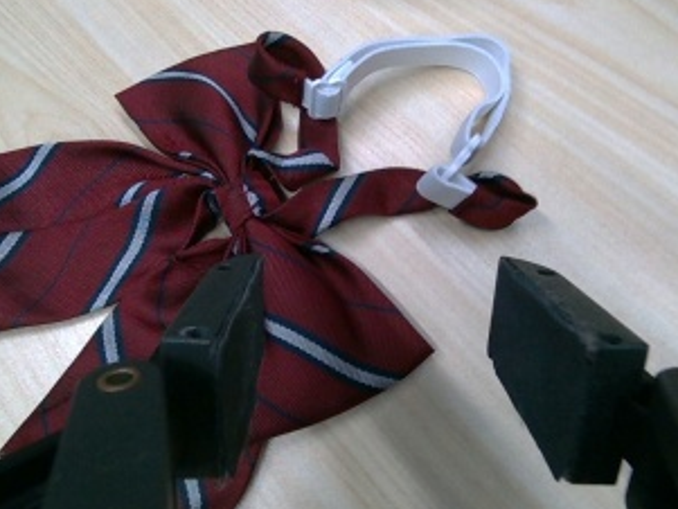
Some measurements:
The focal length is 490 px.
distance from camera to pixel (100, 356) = 5.5 inches
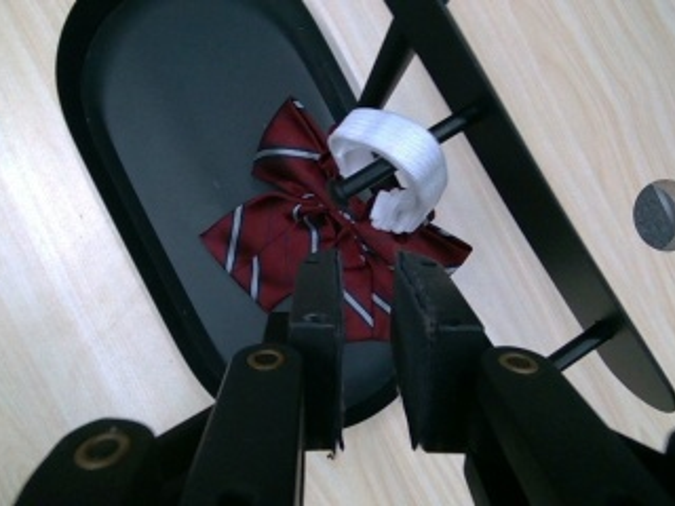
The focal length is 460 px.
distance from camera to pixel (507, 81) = 12.4 inches
